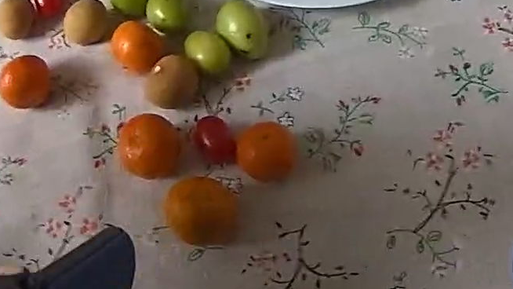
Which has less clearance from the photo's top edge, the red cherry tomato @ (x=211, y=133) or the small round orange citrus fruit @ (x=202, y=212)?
the red cherry tomato
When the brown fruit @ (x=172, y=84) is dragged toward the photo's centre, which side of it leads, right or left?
right
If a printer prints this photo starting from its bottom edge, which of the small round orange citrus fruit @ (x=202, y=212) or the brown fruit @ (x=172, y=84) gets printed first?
the small round orange citrus fruit
